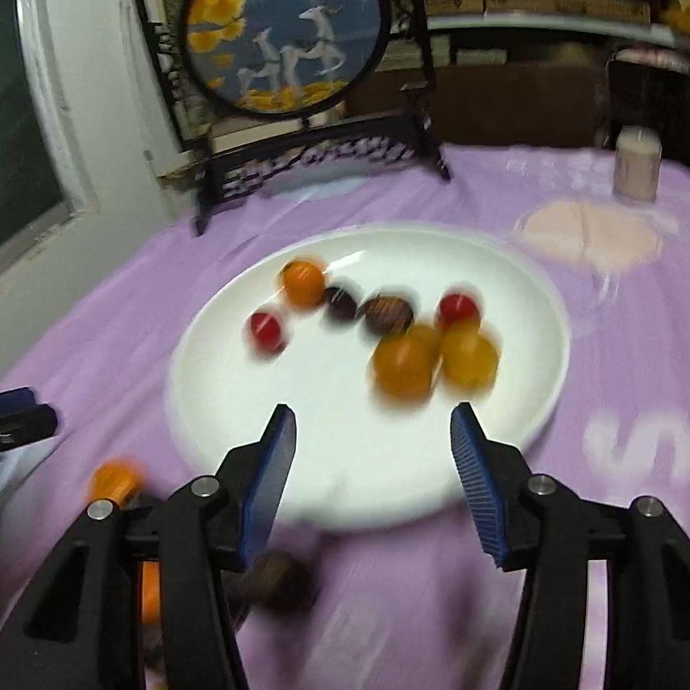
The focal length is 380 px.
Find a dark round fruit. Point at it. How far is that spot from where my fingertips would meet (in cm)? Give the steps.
Where the fingertips would meet: at (379, 421), depth ~ 12.9 cm
Dark round fruit: at (341, 305), depth ~ 26.9 cm
Forward = object depth - fingertip depth = 26.9 - 12.9 = 14.0 cm
Right of the fingertips ~ -2.6 cm
Down from the fingertips ~ -4.4 cm
Distance = sqrt(forward**2 + right**2 + down**2) = sqrt(14.0**2 + (-2.6)**2 + (-4.4)**2) = 14.9 cm
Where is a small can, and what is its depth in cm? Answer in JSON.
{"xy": [637, 148], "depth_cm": 35.3}
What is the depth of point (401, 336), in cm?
21.3
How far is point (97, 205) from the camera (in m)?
1.058
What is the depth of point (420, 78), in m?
1.026
